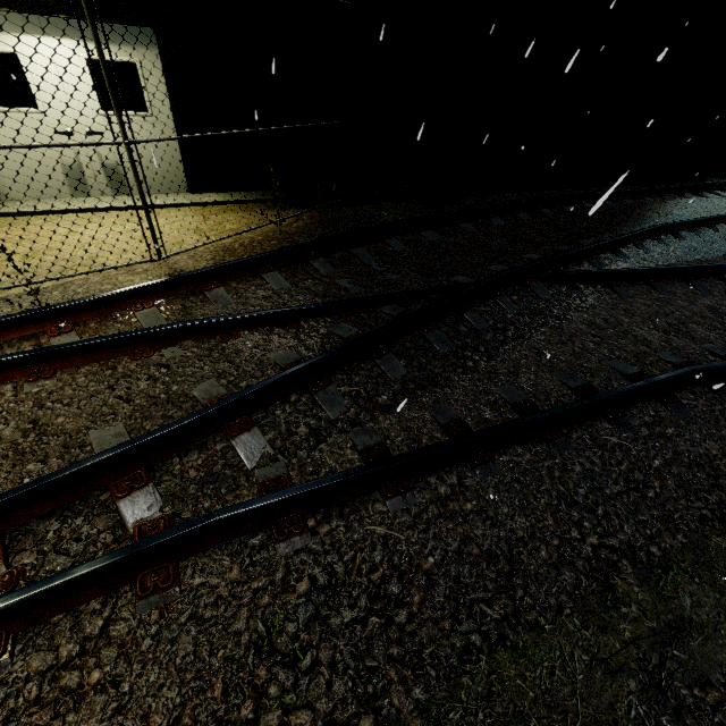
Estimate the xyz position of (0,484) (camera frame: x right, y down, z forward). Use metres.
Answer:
(-2.33, 0.78, 2.33)

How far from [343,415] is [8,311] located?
3.74 metres

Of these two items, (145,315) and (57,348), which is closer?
(57,348)

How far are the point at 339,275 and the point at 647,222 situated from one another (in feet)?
25.1

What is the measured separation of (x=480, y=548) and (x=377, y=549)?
2.23ft

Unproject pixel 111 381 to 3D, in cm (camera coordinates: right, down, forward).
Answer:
(-214, 16, 309)

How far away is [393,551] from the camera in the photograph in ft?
7.41

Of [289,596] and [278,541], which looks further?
[278,541]

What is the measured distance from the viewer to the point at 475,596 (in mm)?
2164

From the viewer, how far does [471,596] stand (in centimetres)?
216

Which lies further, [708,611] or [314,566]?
[708,611]

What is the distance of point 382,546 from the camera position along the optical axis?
2271 millimetres

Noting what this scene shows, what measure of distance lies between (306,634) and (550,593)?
1.48m

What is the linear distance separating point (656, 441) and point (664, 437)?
12 cm

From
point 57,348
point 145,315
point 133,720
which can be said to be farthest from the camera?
point 145,315

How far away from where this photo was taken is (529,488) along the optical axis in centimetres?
269

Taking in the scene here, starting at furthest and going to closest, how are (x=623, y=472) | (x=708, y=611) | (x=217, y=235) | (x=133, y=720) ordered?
(x=217, y=235), (x=623, y=472), (x=708, y=611), (x=133, y=720)

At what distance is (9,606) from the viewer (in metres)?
1.71

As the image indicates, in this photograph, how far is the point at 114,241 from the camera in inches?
222

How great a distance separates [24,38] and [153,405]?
21.4 feet

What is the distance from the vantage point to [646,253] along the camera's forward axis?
6.57 metres

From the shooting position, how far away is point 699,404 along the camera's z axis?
353 centimetres

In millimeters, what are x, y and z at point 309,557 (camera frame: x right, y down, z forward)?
(-322, 1162, 2168)
